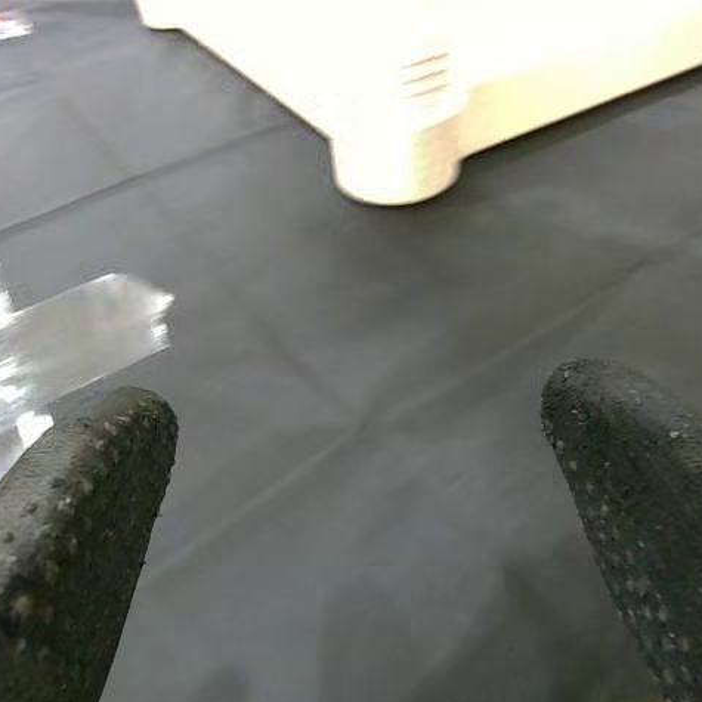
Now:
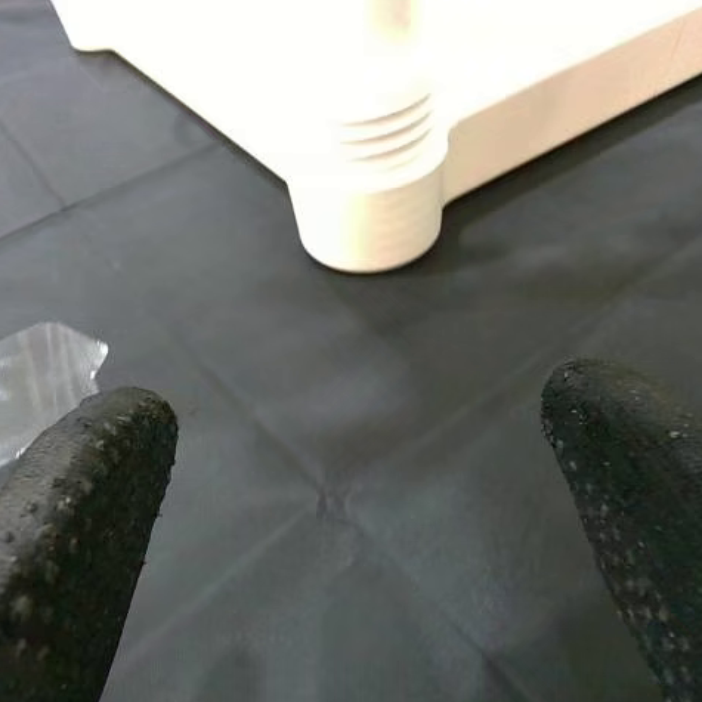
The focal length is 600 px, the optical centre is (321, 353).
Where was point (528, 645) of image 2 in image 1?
[546, 555]
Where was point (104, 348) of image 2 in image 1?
[167, 296]
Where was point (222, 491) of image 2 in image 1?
[272, 419]
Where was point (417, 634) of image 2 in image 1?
[445, 542]
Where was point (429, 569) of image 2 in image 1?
[458, 490]
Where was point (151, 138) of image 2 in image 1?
[208, 117]
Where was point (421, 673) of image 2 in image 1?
[448, 573]
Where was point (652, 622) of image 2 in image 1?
on the gripper
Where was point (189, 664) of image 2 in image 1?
[241, 557]
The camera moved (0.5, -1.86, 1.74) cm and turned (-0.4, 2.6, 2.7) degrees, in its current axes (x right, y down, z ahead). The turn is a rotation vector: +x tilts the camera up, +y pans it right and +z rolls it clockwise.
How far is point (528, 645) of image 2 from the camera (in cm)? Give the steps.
In image 1: (546, 555)
Lens distortion: small
With the camera's turn undone = (546, 555) rotated by (0.4, -2.6, -2.7) degrees = (524, 537)
Parallax in y = 537 - 645 = -108 px
Pixels from centre = 537 - 353 = 184 px
Depth = (focal length × move down - pixels from centre × move ahead) / parallax = (600 × (-1.86) - 184 × 1.74) / (-108) = (-1116 - 320.16) / (-108) = -1436.16 / (-108) = 13.3 cm
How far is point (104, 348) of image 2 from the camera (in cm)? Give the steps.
In image 1: (167, 296)
Lens distortion: small
With the camera's turn undone = (167, 296) rotated by (0.4, -2.6, -2.7) degrees = (135, 299)
Parallax in y = 299 - 348 = -49 px
Pixels from centre = 299 - 353 = -54 px
Depth = (focal length × move down - pixels from centre × move ahead) / parallax = (600 × (-1.86) - (-54) × 1.74) / (-49) = (-1116 - (-93.96)) / (-49) = -1022.04 / (-49) = 20.9 cm
